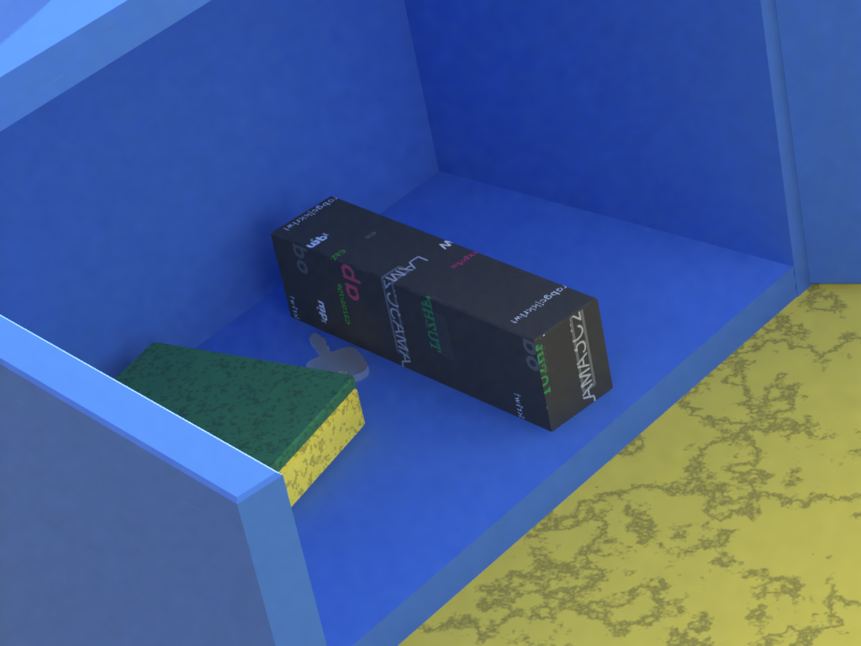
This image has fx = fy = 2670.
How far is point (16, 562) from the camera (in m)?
0.766
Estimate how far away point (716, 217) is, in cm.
124.5
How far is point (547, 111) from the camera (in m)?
1.286
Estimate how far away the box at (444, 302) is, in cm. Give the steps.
True size ≈ 6.1 cm
Opposite edges: (415, 371), (468, 249)
Apparent size = √((468 - 415)² + (371 - 249)²) = 133 px
Distance from the camera = focal length · true size / apparent size = 2670 · 6.1 / 133 = 122.5 cm
